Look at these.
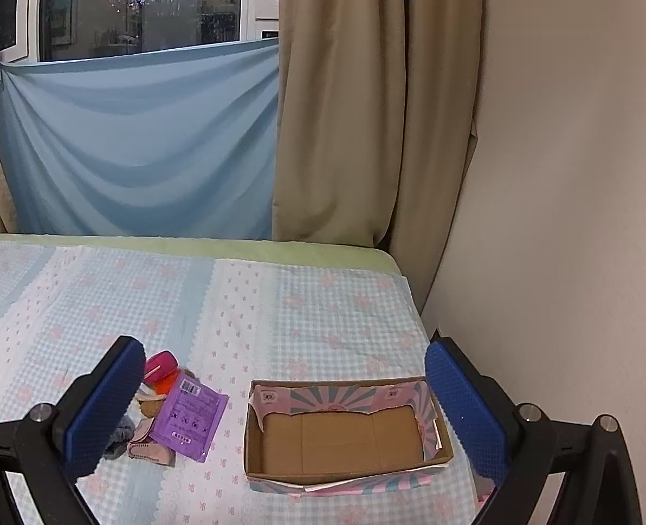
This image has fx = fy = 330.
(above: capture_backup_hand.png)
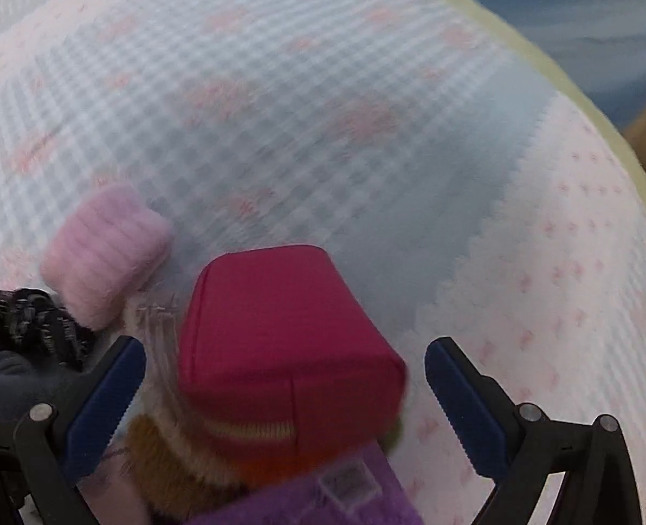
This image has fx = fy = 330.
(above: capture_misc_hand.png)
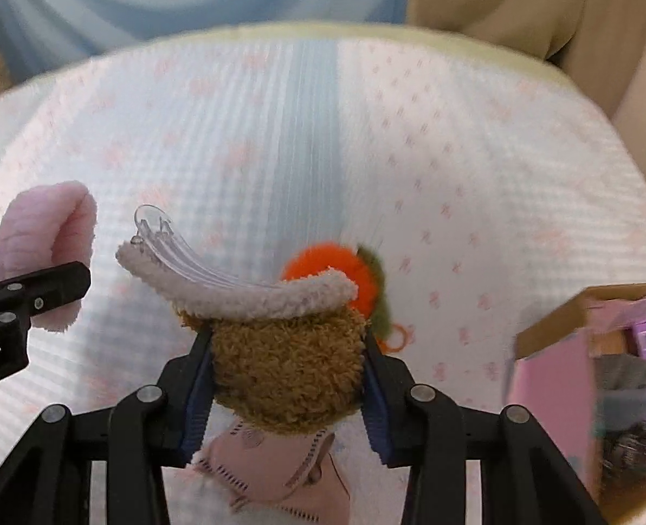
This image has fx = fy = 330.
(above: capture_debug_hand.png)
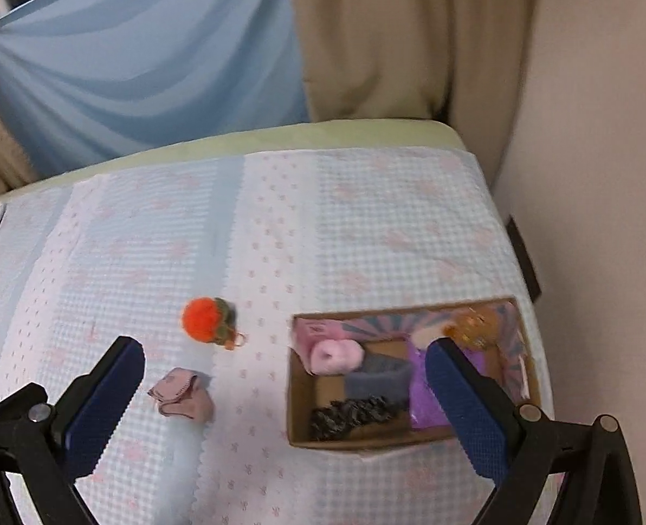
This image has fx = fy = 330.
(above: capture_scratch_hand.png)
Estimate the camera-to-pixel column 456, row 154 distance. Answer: 71.0cm
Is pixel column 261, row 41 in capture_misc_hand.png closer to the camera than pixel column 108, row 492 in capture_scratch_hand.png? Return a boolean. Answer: true
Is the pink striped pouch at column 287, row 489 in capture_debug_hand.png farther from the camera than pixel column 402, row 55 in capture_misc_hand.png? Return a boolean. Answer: false
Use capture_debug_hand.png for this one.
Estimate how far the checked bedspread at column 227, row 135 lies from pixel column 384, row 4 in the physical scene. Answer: 60.7cm
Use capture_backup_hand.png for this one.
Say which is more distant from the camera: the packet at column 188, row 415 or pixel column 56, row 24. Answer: pixel column 56, row 24
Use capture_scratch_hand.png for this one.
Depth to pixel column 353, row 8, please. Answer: 57.1cm
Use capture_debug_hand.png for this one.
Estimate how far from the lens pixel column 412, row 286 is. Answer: 27.3cm
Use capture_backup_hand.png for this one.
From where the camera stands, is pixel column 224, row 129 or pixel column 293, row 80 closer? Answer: pixel column 293, row 80
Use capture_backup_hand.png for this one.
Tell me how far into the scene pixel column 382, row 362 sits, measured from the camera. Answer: 70.5cm
